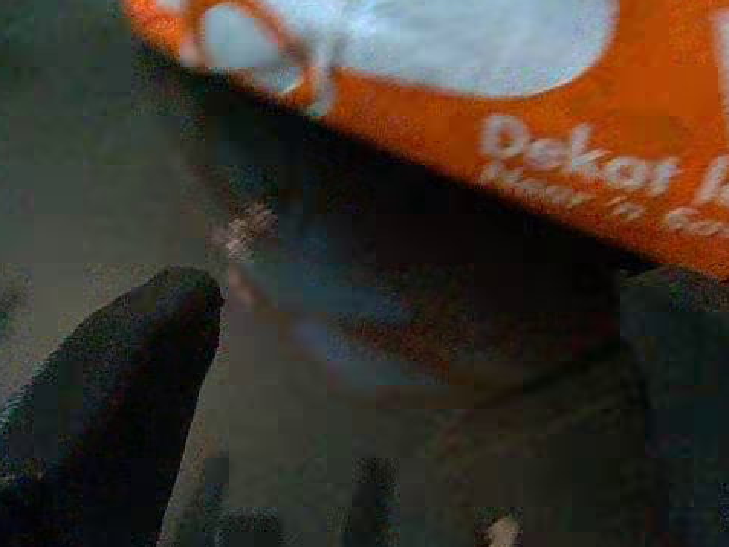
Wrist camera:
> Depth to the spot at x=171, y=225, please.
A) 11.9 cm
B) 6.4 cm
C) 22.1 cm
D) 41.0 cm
C
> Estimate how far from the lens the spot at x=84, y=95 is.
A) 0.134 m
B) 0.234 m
B
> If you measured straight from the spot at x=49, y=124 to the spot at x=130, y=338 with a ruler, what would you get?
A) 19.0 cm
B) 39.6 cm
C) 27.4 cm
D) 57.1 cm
A
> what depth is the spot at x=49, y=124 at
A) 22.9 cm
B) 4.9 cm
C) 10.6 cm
A
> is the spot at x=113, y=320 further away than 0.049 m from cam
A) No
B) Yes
B
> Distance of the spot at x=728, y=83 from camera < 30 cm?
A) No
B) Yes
B
